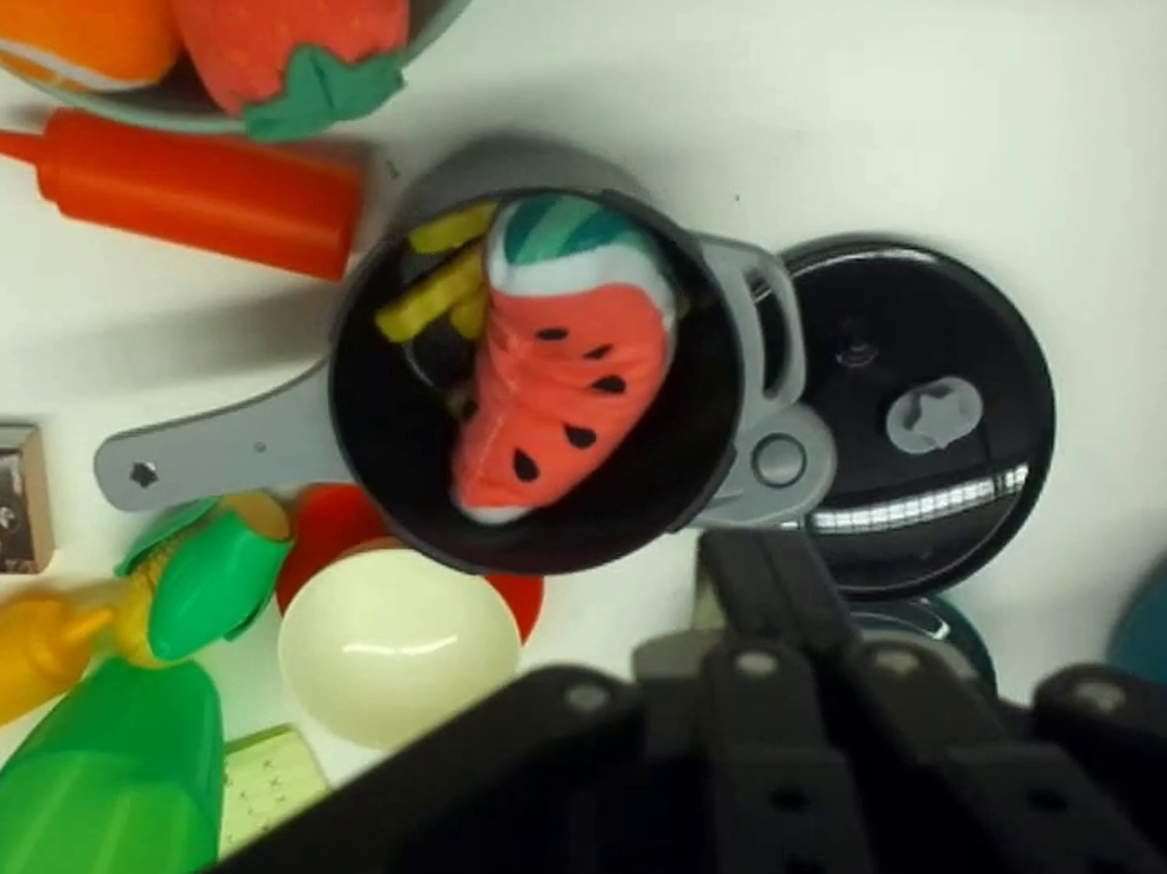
Prompt: Swinging the camera right or left: which one points it more at the green cup?
Response: left

Prompt: If you read the photo like a line of English text, does the green cup come after or before the middle?
Response: before

